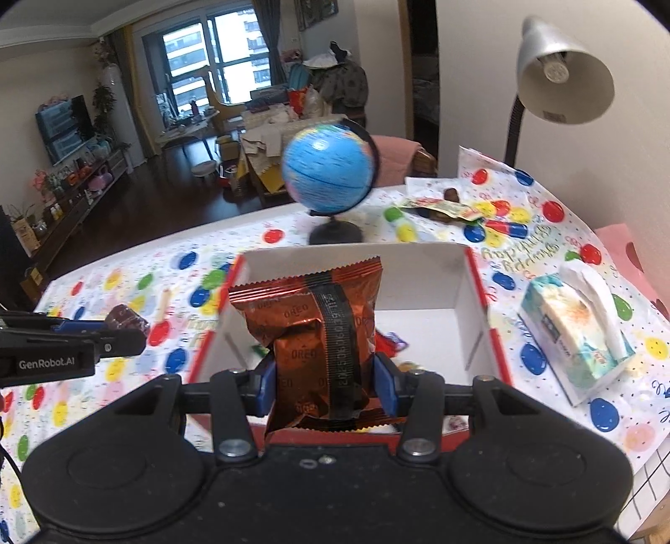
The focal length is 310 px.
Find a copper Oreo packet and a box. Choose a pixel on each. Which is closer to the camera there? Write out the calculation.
Copper Oreo packet: at (317, 320), depth ≈ 12.8 cm
Box: at (429, 301), depth ≈ 40.2 cm
Comparison: 12.8 < 40.2
Answer: copper Oreo packet
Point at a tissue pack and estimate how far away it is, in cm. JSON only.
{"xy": [561, 320], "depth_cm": 28.3}
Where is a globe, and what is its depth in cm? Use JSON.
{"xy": [329, 163], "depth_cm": 40.3}
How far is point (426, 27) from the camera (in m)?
3.236
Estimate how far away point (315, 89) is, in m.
1.951
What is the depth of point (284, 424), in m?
0.129
